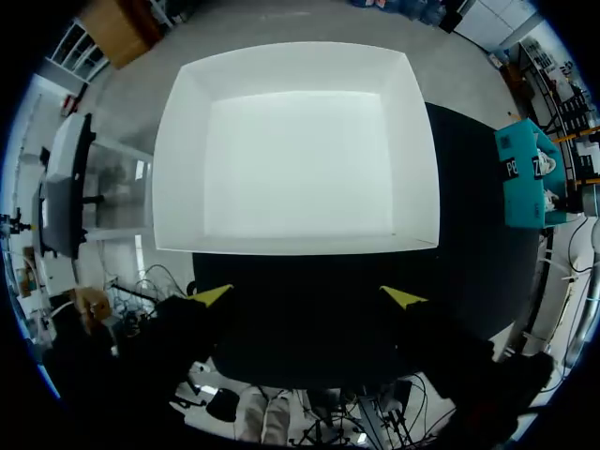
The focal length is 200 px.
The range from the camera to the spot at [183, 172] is 278 mm.
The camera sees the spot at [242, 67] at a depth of 259 mm.
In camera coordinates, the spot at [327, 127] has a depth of 344 mm.
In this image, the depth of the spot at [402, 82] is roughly 237 mm.
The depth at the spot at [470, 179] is 347 mm.
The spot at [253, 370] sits 364 mm from the camera.
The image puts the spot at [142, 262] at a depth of 1153 mm.
